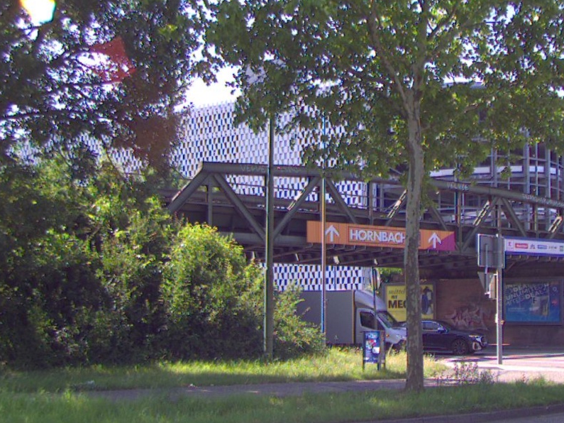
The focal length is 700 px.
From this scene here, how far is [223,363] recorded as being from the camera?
64.7 ft

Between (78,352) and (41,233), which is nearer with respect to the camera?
(78,352)

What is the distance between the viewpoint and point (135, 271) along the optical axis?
22690mm

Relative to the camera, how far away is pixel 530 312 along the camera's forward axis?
44.1 meters

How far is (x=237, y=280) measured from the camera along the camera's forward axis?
2566 centimetres

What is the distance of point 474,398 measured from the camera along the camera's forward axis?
457 inches

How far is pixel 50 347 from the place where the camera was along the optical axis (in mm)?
19884

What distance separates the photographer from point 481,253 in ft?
82.5

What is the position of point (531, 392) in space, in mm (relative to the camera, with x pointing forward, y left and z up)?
(12555, -4668, -3220)

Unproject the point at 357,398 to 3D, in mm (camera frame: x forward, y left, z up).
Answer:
(11342, -1257, -2983)

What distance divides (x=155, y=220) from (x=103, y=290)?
397cm

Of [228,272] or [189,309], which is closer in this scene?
[189,309]

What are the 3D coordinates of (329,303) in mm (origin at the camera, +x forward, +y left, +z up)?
(30634, -2123, -3896)

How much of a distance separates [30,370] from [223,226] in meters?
17.1

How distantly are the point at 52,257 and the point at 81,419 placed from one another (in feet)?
38.2

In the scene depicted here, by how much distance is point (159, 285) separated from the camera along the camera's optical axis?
872 inches

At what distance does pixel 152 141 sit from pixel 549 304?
33617 mm

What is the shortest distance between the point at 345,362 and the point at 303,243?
16.2m

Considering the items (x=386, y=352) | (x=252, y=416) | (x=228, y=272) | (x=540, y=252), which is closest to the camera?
(x=252, y=416)

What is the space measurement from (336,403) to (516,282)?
36.8 meters

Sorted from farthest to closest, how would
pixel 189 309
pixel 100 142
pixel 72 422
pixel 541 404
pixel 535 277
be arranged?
1. pixel 535 277
2. pixel 189 309
3. pixel 100 142
4. pixel 541 404
5. pixel 72 422

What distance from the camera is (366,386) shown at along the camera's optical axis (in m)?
14.2

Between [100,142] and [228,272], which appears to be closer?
[100,142]
